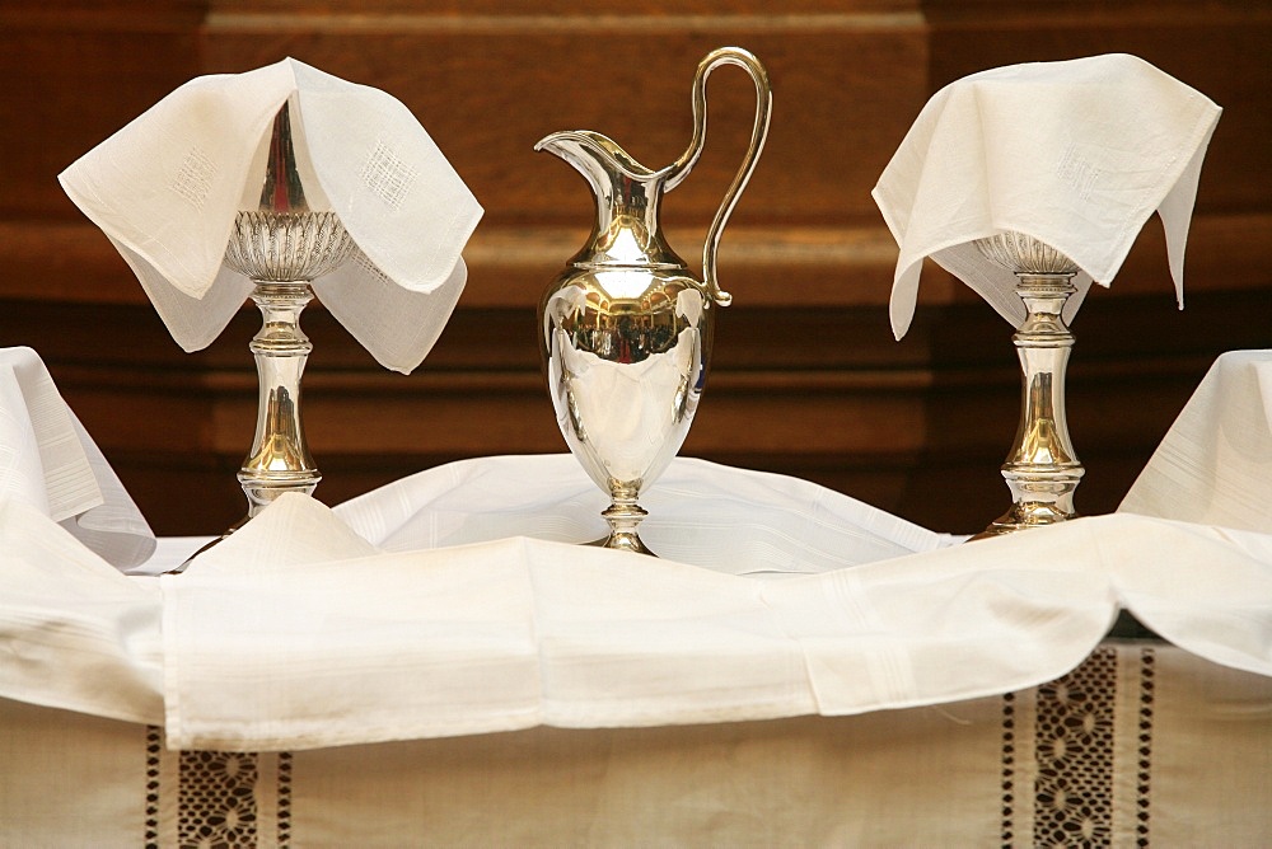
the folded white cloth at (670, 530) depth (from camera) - 1.39 metres
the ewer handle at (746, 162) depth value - 1.36 metres
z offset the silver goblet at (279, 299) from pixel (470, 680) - 0.27 metres
